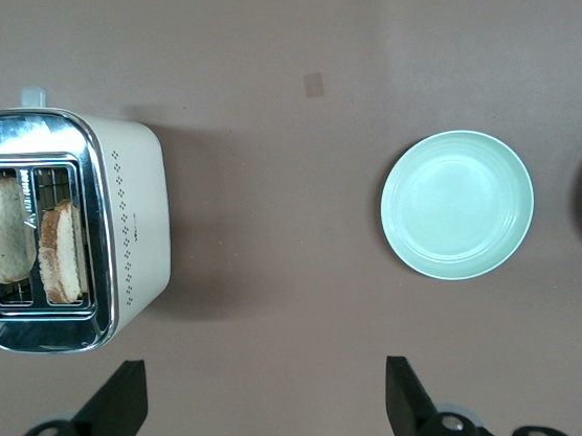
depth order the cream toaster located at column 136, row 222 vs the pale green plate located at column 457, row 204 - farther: The pale green plate.
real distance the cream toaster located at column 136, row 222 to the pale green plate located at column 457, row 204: 40.8 cm.
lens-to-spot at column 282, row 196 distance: 56.1 cm.
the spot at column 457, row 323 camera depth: 57.6 cm.
